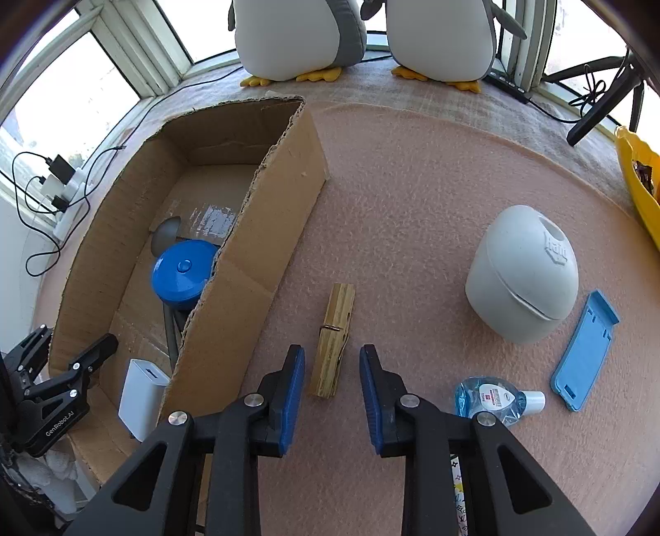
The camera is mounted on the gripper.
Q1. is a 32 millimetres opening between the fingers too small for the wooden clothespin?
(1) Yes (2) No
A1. 2

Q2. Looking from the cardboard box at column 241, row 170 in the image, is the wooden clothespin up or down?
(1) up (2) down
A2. 2

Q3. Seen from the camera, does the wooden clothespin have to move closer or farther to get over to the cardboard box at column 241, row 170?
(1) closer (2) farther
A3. 2

